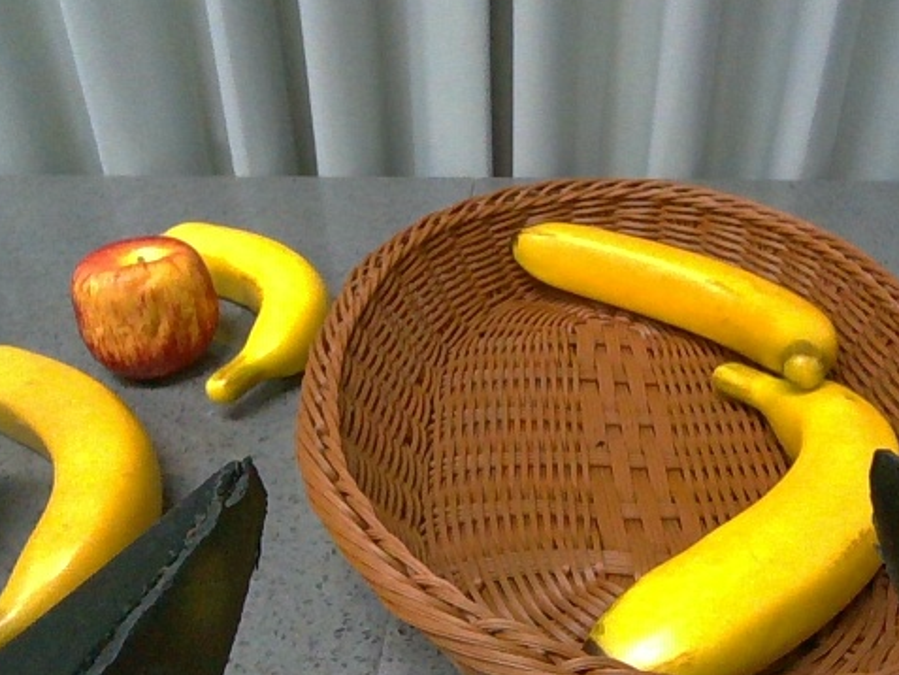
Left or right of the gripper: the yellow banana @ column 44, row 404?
Left
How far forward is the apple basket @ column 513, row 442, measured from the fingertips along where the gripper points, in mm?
Approximately 181mm
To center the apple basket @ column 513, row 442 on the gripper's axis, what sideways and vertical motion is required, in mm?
Right 5mm; down 145mm
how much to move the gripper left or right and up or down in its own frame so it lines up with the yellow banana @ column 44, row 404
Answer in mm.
Left 200mm; down 128mm
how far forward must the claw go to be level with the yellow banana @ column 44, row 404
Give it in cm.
Approximately 18.4cm
